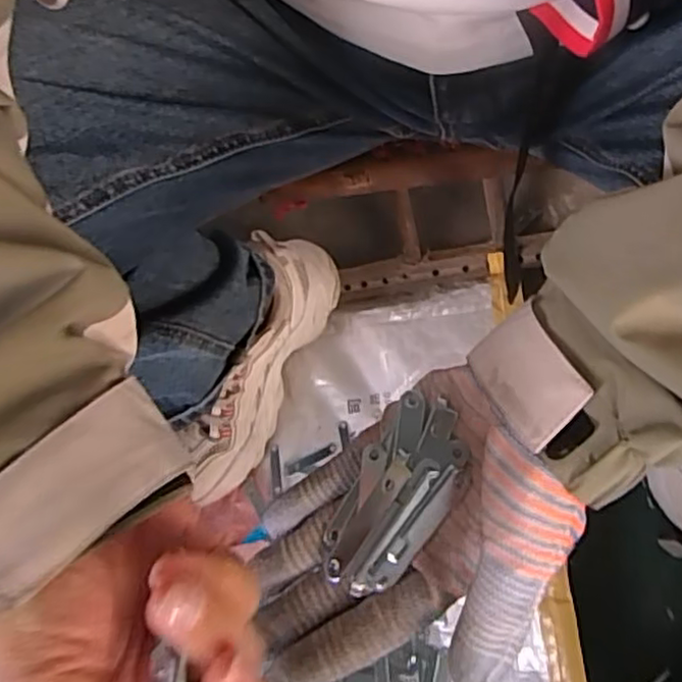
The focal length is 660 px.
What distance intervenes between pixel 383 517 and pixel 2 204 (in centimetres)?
17.4

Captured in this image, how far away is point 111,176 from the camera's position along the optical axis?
0.344 m

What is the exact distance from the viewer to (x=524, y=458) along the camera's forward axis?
24.2 cm

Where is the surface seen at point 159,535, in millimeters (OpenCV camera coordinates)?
(-54, 57, 232)

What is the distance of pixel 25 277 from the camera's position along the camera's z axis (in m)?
0.221

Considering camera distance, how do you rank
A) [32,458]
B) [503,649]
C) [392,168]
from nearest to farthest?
1. [32,458]
2. [503,649]
3. [392,168]

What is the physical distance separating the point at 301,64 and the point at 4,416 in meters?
0.255

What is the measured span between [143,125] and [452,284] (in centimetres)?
39.9

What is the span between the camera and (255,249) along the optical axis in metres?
0.597

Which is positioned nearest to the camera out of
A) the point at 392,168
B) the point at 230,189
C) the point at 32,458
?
the point at 32,458

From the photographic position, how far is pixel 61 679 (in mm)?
198

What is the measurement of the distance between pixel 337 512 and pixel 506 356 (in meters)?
0.094

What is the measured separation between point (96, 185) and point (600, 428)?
262 mm

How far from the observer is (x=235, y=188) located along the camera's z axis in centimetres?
40.4

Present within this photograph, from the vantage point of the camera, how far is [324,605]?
0.911 feet

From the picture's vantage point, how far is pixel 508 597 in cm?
24.4

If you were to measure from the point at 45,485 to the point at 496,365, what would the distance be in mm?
149

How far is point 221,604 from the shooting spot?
20.4 centimetres

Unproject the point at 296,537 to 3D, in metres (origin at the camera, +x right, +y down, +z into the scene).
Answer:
(-0.015, 0.075, 0.288)

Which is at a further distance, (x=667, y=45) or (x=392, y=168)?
(x=392, y=168)

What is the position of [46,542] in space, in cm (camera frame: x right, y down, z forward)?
(-7.6, 5.0, 20.2)

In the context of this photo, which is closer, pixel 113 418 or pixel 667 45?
pixel 113 418

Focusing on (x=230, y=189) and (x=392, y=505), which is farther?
(x=230, y=189)
